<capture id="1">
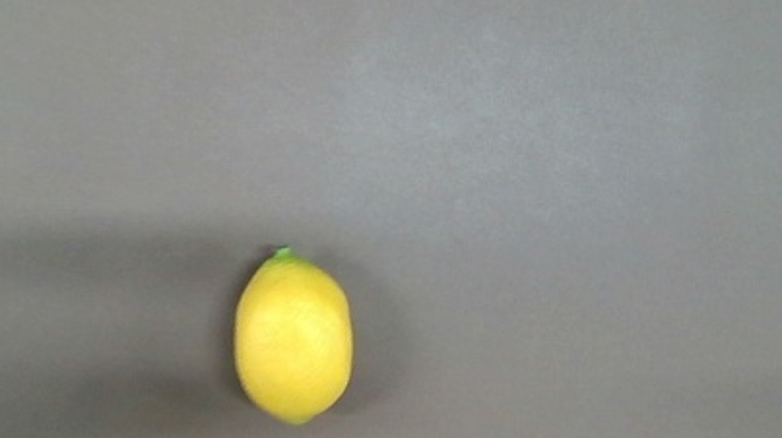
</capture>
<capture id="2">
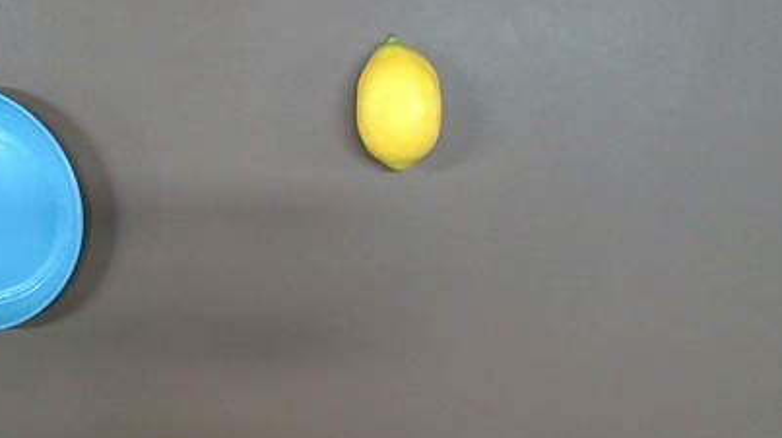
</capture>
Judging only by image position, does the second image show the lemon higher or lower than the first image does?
higher
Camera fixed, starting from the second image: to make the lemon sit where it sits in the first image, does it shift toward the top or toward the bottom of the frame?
toward the bottom
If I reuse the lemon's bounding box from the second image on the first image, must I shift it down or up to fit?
down
